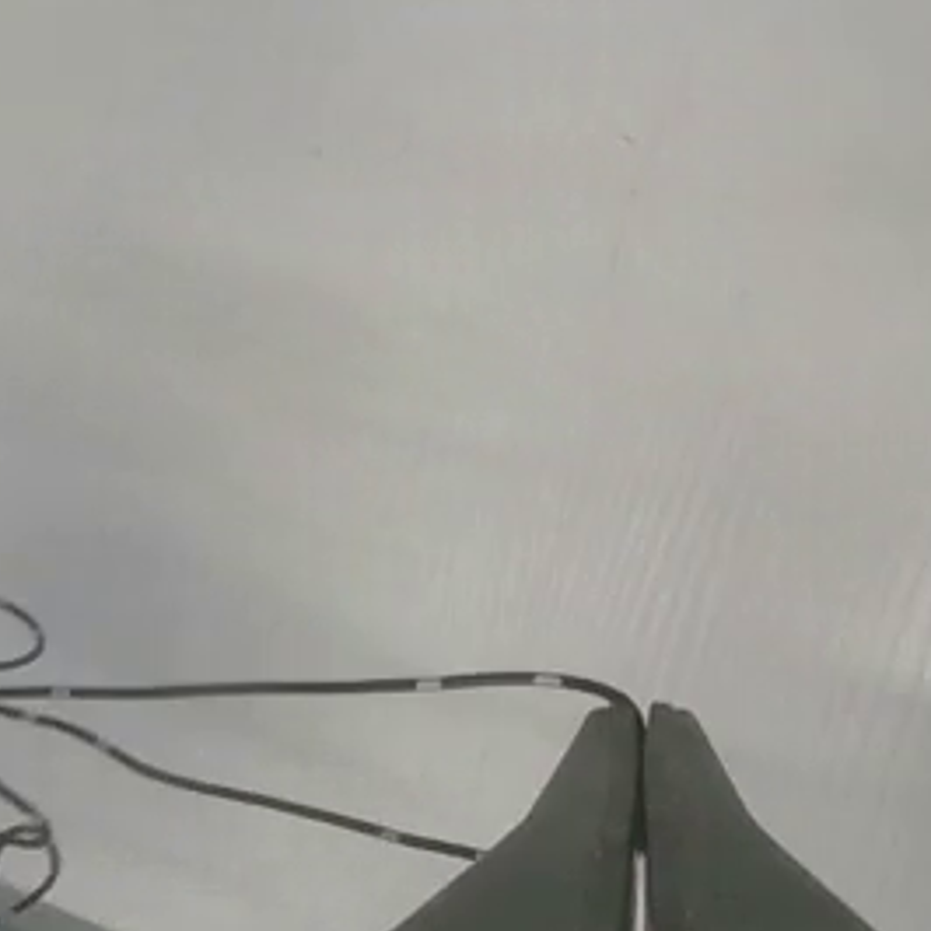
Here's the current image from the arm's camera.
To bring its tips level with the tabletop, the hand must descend 15 cm.
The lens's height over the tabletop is 29 cm.
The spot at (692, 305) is 0 cm above the tabletop.
